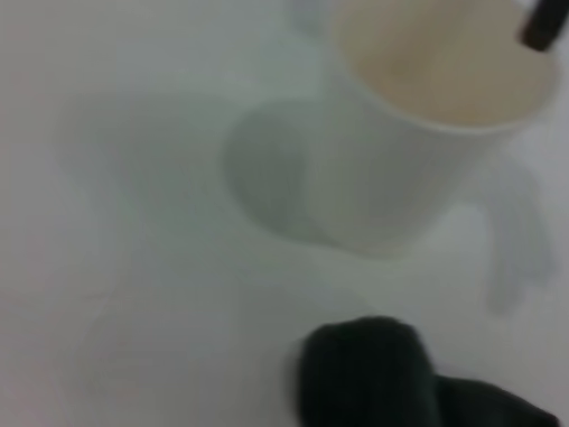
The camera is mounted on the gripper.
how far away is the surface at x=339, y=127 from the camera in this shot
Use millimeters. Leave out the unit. 197
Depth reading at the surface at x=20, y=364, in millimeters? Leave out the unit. 198
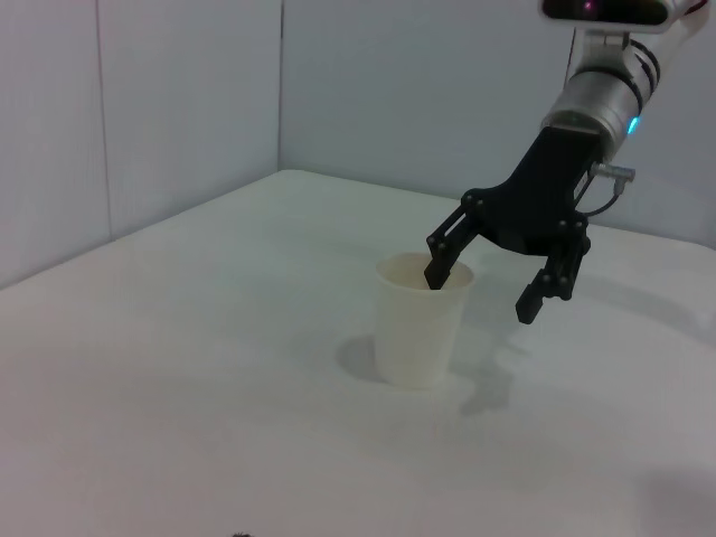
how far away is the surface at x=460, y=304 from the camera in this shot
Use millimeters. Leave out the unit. 458
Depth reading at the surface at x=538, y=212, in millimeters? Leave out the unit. 429
